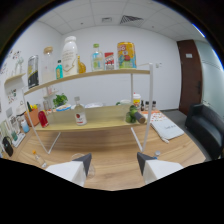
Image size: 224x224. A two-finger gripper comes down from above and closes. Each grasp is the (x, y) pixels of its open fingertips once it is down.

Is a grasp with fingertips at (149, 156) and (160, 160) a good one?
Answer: Yes

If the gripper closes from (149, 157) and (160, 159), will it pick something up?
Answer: Yes

